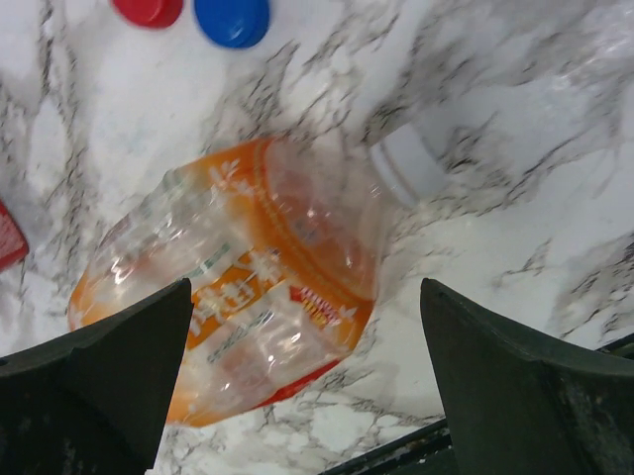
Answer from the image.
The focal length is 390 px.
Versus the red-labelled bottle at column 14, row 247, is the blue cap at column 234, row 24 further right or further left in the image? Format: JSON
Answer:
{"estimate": "right"}
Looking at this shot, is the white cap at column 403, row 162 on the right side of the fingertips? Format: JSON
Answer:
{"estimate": true}
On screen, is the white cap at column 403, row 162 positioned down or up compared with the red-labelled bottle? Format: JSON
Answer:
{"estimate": "up"}
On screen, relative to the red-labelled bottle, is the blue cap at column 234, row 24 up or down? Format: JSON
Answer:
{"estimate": "up"}
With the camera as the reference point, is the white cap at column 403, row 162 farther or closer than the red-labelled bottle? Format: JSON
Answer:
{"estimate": "closer"}
